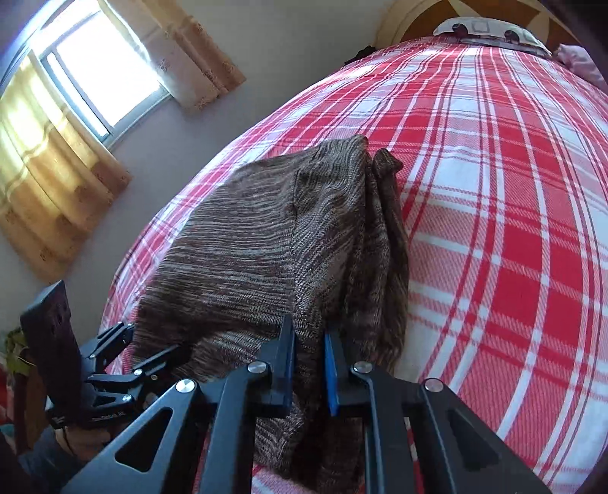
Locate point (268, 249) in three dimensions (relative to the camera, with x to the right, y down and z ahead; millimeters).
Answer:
(-26, -8, 158)

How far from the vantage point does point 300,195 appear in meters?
0.166

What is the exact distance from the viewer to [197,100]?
90.6 centimetres

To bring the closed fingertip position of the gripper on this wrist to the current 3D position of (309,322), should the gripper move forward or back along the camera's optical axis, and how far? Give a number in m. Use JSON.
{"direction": "back", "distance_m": 0.026}

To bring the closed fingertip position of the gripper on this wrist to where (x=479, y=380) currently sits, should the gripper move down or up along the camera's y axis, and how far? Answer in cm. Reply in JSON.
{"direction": "down", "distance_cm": 2.4}

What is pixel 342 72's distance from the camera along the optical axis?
619 millimetres

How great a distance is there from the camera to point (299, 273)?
12.0cm

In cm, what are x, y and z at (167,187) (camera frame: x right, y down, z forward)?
(-76.5, -40.7, 107.2)

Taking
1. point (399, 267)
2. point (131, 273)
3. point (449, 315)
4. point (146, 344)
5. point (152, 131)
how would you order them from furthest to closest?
point (152, 131)
point (131, 273)
point (146, 344)
point (399, 267)
point (449, 315)

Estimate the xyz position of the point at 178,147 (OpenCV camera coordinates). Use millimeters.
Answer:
(-698, -619, 1023)

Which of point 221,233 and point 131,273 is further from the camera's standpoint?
point 131,273

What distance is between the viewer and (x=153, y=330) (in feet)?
0.530

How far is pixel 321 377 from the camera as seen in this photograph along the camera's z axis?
0.310 feet

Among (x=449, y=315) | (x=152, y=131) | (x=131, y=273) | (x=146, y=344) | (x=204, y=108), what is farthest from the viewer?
(x=204, y=108)

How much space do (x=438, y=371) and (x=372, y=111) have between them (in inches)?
13.93

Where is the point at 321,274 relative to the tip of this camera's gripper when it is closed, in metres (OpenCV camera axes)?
(0.006, -0.030, -0.015)

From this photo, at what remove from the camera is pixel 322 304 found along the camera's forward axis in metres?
0.107

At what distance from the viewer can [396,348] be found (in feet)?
0.363

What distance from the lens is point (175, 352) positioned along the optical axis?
0.152 meters

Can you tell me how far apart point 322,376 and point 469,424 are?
0.066 meters

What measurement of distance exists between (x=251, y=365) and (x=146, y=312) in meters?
0.144

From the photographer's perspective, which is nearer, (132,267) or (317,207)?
(317,207)

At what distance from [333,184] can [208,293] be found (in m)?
0.117

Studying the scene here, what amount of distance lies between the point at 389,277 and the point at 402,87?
411mm

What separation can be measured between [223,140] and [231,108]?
0.206 meters

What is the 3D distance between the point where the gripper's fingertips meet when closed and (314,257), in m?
0.040

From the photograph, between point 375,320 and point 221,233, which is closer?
point 375,320
